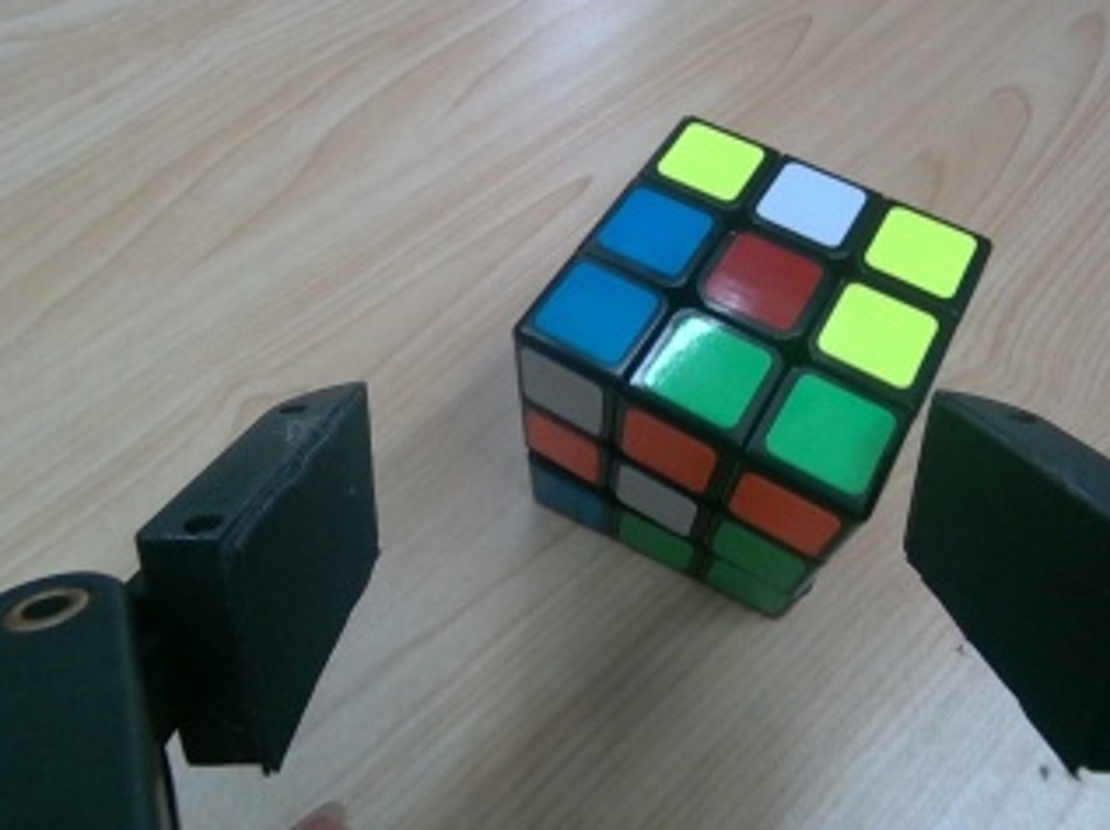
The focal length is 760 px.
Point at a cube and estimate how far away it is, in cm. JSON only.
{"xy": [744, 365], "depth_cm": 11.0}
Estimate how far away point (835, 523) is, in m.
0.105
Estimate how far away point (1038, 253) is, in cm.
19.2
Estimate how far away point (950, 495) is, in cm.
8.9
